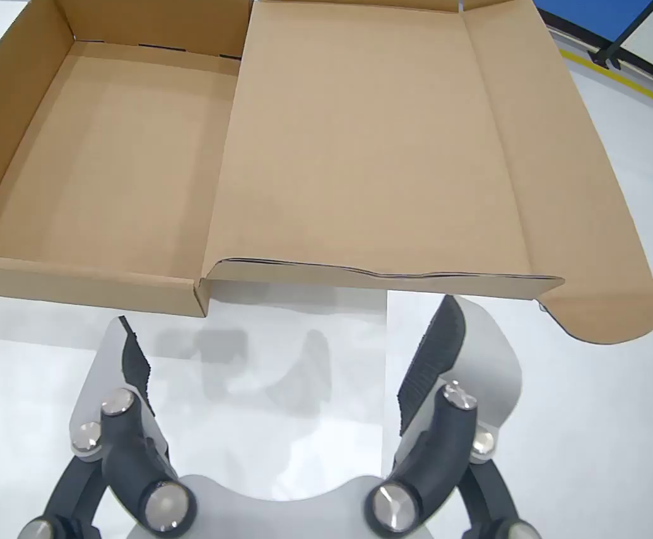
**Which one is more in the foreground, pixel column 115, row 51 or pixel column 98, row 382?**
pixel column 98, row 382

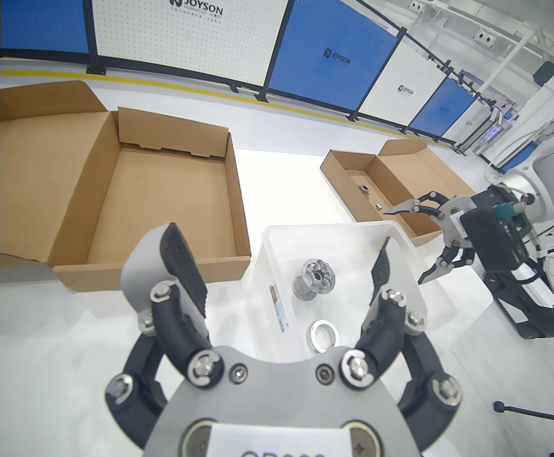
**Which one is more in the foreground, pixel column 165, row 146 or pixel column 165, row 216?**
pixel column 165, row 216

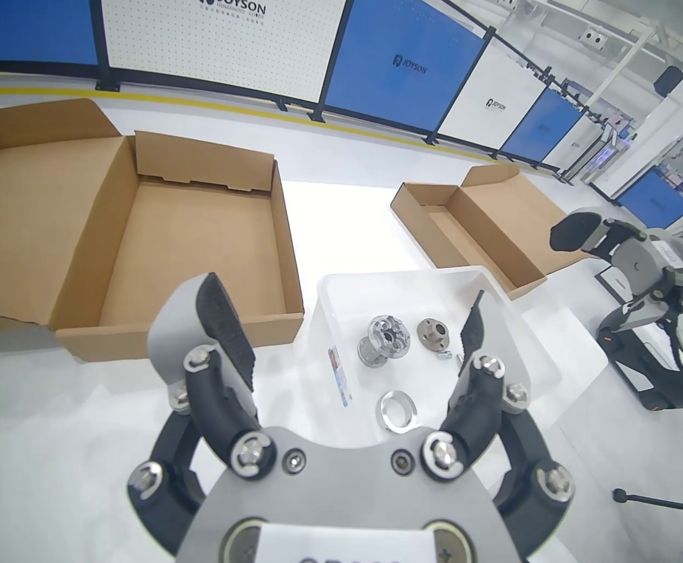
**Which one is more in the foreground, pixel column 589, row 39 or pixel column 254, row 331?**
pixel column 254, row 331

